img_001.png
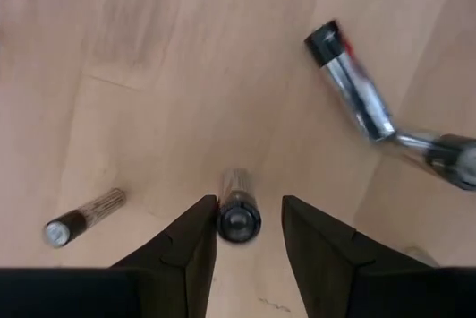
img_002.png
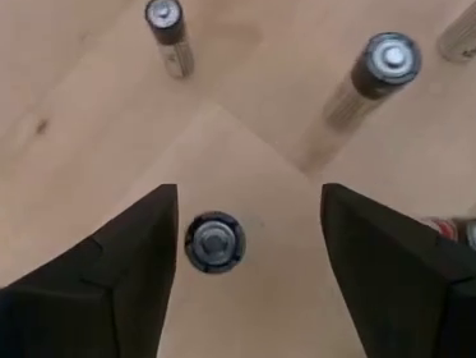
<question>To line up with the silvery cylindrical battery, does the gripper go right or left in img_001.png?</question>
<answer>left</answer>
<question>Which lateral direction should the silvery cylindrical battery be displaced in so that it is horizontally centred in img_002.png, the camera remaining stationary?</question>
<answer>left</answer>
